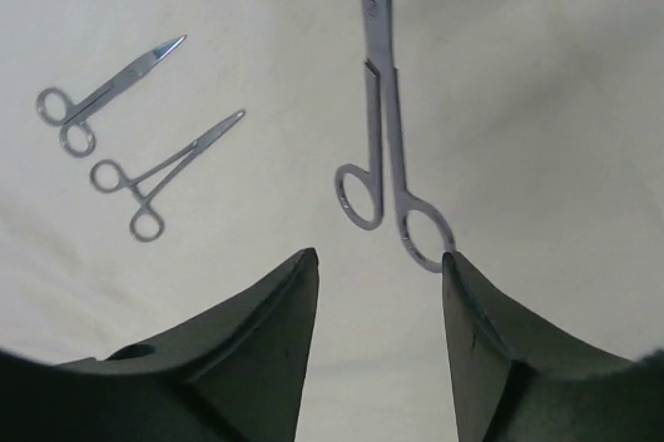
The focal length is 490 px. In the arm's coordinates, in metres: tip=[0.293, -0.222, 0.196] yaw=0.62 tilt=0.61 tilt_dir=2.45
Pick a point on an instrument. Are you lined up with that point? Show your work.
Instrument: at (77, 113)
Spot straight below the gripper: (443, 149)
Offset right in the image ≈ -0.267 m
Offset up in the image ≈ 0.018 m
Image right, in the arm's axes = (cos(yaw), sin(yaw)) = (cos(0.62), sin(0.62)) = (0.814, 0.581)
Image up, in the arm's axes = (-sin(yaw), cos(yaw)) = (-0.581, 0.814)
Move = offset right × image right + offset up × image up = -0.267 × (0.814, 0.581) + 0.018 × (-0.581, 0.814) = (-0.228, -0.140) m
New position = tip + move = (0.293, -0.222) + (-0.228, -0.140) = (0.065, -0.362) m
Distance to move = √((-0.228)² + (-0.140)²) = 0.268 m
Lined up (within 0.02 m)? 0.268 ≥ 0.02, so no
